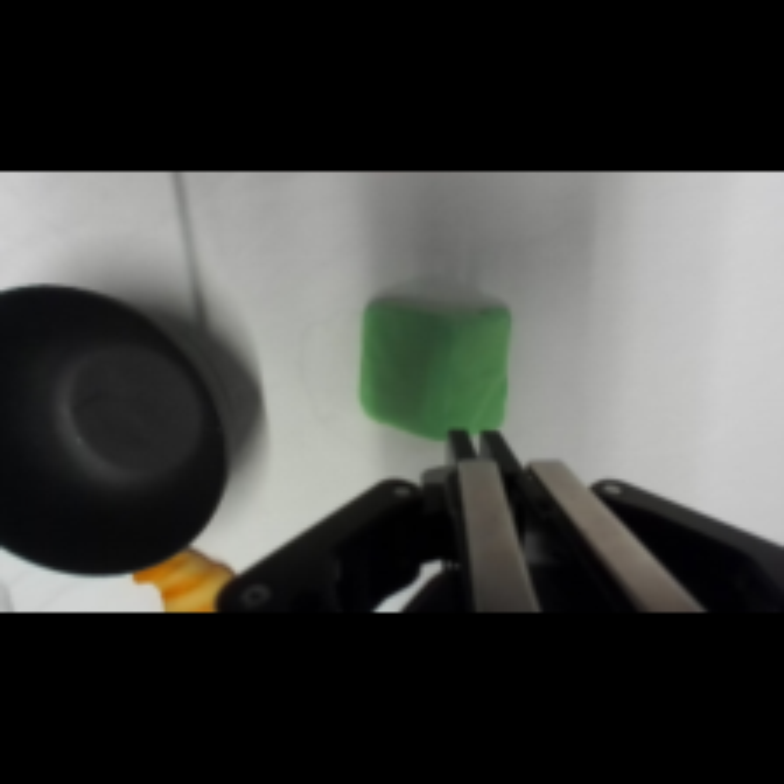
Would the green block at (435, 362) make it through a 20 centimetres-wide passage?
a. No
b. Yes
b. Yes
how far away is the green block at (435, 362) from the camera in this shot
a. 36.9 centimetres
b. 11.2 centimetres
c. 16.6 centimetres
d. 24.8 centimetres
d. 24.8 centimetres
